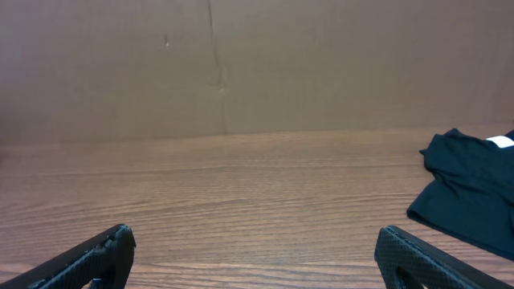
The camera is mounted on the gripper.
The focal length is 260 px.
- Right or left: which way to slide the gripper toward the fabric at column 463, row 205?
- right
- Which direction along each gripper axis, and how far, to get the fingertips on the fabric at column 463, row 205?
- 28.8 cm to the right / 15.6 cm down / 22.1 cm forward
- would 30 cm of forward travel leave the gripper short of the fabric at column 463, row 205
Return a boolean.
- false
